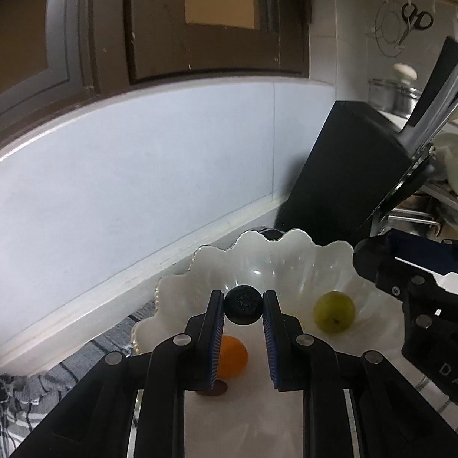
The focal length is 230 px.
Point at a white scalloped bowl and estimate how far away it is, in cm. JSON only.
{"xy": [252, 426], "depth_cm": 16.4}
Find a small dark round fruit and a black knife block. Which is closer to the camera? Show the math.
Small dark round fruit: at (242, 305), depth ≈ 11.3 cm
Black knife block: at (357, 160), depth ≈ 21.4 cm
Depths: 11.3 < 21.4
Closer: small dark round fruit
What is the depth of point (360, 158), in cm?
21.1
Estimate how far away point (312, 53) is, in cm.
34.1
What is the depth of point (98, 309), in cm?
23.5
